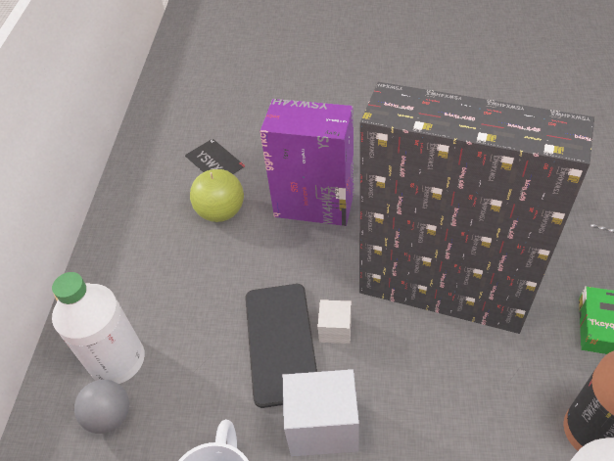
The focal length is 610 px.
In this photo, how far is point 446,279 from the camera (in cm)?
68.3

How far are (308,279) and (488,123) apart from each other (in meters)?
0.332

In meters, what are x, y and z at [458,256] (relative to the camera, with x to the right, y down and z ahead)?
(0.160, 0.028, 0.646)

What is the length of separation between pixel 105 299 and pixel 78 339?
1.84 inches

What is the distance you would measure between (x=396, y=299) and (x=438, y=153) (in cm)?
25.5

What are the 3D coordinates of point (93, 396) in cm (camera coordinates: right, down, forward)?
(-22.4, 17.4, 64.0)

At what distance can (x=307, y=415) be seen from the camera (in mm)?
589

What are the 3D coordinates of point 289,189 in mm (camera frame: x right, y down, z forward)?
(-23, -54, 801)

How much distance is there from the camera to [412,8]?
1160 mm

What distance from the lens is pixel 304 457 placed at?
0.642m

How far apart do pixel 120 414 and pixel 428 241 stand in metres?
0.374

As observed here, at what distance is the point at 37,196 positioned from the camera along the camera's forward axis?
101.5cm

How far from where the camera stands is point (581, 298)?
0.729m

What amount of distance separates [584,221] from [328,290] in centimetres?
35.5

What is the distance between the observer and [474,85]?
1006mm

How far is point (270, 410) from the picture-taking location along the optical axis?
26.65 inches

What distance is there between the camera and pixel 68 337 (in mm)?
625
